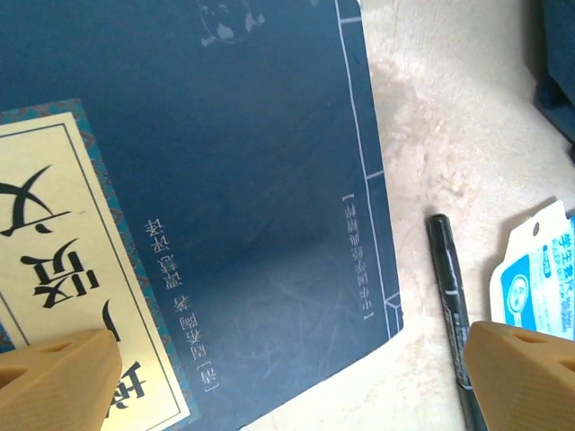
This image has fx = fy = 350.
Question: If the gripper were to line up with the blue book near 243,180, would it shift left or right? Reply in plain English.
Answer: Compared with the jaws, the blue book near 243,180 is off to the left.

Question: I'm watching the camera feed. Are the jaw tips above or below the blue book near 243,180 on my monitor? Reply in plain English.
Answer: In the 2D image, the jaw tips are below the blue book near 243,180.

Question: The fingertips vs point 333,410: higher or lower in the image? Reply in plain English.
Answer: In the image, the fingertips appear higher than point 333,410.

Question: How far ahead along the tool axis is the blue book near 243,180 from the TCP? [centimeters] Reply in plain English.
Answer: Along where the gripper points, the separation between its tips and the blue book near 243,180 is 2.5cm.

